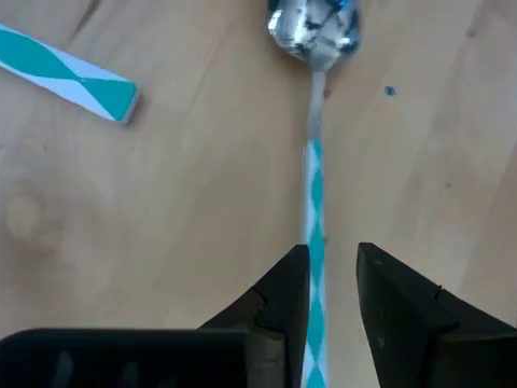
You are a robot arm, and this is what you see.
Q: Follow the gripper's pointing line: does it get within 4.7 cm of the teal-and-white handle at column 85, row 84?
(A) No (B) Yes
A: (A) No
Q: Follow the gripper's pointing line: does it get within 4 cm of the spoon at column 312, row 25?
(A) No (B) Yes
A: (A) No
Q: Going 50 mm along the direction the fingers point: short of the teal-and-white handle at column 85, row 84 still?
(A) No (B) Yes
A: (A) No
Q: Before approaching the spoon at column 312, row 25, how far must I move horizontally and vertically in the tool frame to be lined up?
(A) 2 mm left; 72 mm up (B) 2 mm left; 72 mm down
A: (A) 2 mm left; 72 mm up
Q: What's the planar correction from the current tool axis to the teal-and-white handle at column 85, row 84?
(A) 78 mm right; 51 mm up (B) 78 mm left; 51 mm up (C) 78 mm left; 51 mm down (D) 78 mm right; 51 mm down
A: (B) 78 mm left; 51 mm up
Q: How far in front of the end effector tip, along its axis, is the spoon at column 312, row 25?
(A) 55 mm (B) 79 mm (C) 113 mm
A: (A) 55 mm
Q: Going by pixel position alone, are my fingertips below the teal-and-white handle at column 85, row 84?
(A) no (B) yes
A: (B) yes
